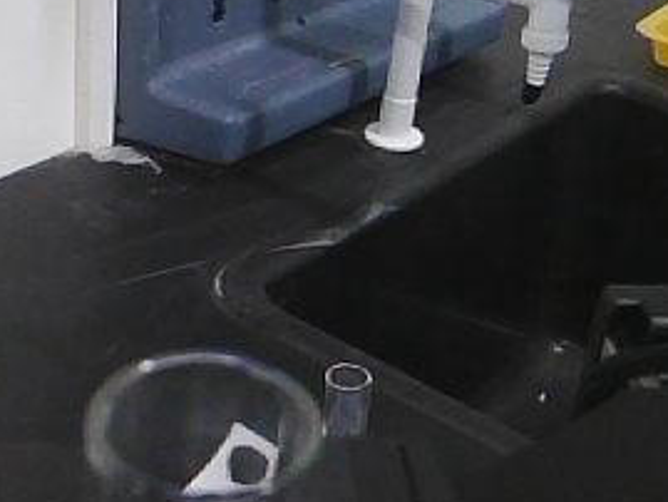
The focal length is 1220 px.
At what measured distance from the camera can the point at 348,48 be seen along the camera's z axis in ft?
3.204

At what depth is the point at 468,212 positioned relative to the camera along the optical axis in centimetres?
93.3

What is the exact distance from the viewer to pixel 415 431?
0.646 m

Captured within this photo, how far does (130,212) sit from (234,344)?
159 mm

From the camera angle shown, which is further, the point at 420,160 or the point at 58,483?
the point at 420,160

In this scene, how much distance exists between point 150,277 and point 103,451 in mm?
656

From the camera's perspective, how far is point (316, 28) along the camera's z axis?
1002 mm

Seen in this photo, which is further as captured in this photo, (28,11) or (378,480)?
(28,11)

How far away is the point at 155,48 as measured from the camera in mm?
853

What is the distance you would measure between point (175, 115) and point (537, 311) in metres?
0.421

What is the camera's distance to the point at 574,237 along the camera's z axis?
1102 millimetres

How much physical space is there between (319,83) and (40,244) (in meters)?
0.263

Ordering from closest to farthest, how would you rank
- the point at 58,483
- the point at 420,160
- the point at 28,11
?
the point at 58,483
the point at 28,11
the point at 420,160

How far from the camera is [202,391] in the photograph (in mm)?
106

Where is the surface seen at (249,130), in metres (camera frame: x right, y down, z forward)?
(-0.058, -0.084, 0.846)

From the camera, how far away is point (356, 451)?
107 mm

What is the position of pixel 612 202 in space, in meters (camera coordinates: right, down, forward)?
(0.238, -0.043, 1.093)

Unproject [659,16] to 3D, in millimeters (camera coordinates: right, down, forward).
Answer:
(297, -217, 1167)

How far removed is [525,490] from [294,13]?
0.757 metres

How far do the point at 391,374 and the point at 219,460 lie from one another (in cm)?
57.3

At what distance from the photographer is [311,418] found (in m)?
0.104

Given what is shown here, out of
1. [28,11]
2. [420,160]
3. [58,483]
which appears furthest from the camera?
[420,160]

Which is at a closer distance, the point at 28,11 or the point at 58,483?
the point at 58,483
